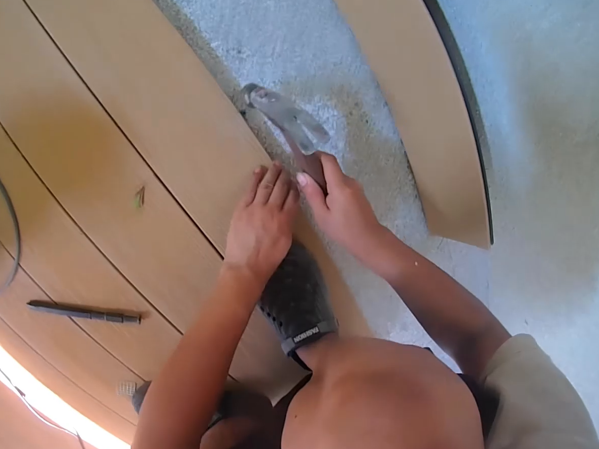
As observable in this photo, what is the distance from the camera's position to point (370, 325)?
2.184 ft

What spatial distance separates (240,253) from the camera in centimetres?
40.4

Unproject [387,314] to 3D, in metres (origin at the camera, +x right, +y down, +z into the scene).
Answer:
(0.208, 0.202, 0.679)

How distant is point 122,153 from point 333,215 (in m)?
0.304

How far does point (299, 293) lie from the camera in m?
0.485

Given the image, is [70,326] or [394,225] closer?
[70,326]

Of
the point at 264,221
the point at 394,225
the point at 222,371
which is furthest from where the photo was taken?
the point at 394,225

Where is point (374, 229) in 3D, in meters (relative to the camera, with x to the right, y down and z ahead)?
(0.102, 0.006, 0.413)

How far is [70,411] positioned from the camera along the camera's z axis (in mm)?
484

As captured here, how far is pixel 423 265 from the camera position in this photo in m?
0.405

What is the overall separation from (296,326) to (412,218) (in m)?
0.318

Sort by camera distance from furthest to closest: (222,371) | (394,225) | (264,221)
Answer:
(394,225) → (264,221) → (222,371)

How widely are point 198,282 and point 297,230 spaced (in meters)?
0.185

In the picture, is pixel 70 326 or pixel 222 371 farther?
pixel 70 326

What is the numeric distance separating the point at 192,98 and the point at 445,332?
1.563 feet

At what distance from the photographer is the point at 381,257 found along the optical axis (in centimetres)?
40.0

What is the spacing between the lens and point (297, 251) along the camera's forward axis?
50.1cm

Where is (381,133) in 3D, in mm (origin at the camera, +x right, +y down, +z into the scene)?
(147, -160, 523)

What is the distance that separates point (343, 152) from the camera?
0.516 meters

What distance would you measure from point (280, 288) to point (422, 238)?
1.083ft

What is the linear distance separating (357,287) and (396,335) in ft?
0.673

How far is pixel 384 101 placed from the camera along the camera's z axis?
50.2 cm
